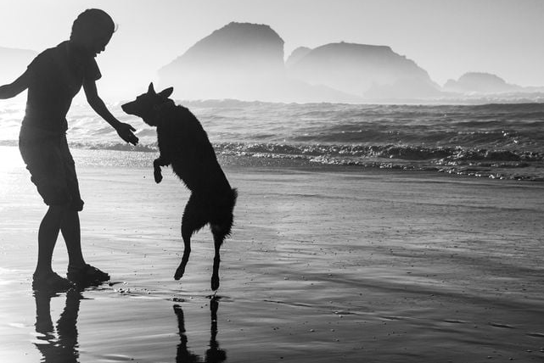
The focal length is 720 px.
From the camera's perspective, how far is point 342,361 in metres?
3.71

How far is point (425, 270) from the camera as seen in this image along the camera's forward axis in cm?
633

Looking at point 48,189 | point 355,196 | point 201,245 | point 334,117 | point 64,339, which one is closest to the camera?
point 64,339

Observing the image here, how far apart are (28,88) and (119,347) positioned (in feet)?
8.75

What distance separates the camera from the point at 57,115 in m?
5.70

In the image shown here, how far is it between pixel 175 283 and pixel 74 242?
88 cm

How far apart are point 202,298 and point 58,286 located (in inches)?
44.0

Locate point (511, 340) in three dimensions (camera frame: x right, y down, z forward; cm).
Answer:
(135, 90, 418)

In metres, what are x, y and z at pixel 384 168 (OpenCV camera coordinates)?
(2.86, -0.34, 18.68)

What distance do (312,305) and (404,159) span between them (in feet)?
54.8

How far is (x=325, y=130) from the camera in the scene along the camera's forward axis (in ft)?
91.9

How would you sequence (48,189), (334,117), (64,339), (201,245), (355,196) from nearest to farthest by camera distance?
(64,339) → (48,189) → (201,245) → (355,196) → (334,117)

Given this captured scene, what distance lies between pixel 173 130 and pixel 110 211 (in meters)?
4.47

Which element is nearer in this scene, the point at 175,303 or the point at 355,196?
the point at 175,303

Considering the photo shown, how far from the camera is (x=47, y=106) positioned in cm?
566

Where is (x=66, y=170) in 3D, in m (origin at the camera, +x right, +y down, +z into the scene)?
(-1.67, -0.09, 5.79)

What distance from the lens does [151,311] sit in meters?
4.74

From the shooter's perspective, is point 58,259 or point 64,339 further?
point 58,259

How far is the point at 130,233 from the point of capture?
8183 millimetres

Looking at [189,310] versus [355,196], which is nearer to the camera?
[189,310]

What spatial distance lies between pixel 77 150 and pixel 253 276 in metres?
20.7

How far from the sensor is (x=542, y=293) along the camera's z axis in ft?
17.9

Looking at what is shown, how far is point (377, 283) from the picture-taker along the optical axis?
5.75 meters
